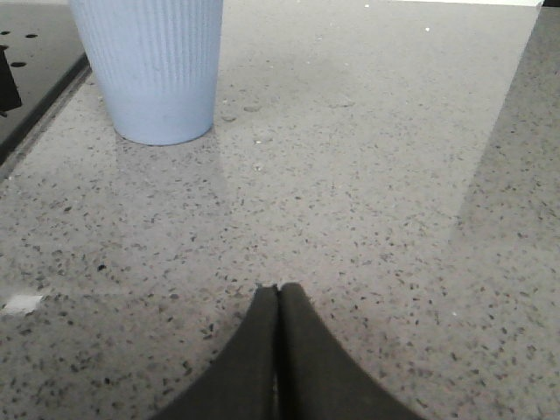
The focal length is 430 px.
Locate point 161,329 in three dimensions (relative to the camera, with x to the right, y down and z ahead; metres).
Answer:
(-0.039, 0.041, 0.137)

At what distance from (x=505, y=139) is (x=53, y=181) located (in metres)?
0.24

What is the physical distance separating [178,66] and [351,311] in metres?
0.14

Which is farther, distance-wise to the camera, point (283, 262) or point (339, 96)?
point (339, 96)

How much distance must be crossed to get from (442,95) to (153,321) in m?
0.25

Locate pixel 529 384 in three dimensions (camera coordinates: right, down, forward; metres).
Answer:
(0.074, 0.055, 0.130)

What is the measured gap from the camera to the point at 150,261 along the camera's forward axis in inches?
6.32

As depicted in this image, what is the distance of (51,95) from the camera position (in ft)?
0.83

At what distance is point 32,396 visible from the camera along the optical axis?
11.8 cm

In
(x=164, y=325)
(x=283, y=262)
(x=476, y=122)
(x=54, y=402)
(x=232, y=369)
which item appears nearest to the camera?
(x=232, y=369)

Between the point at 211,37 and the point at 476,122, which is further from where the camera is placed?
the point at 476,122

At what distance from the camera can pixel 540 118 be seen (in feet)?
0.92

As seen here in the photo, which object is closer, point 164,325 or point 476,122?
point 164,325

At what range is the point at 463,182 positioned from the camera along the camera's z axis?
216 mm

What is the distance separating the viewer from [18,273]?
0.499 ft

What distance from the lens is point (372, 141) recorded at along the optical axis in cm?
24.5

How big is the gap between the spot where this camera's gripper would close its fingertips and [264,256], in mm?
51

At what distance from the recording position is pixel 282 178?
8.25 inches

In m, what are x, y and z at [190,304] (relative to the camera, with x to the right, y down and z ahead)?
(-0.032, 0.035, 0.146)

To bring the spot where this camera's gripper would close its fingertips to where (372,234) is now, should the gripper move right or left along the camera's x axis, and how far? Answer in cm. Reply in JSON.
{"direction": "right", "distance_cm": 3.7}

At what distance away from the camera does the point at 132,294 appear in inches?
5.81

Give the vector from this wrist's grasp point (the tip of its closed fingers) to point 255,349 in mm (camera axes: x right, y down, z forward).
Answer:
(-6, -4, -35)

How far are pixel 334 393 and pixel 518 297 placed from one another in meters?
0.12

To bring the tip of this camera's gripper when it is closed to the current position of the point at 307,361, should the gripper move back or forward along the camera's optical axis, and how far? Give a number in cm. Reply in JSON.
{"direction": "back", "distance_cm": 3.9}

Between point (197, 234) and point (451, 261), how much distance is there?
102 millimetres

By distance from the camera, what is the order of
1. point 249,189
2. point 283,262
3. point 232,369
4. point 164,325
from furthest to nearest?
point 249,189
point 283,262
point 164,325
point 232,369

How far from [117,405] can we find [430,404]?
8.7 centimetres
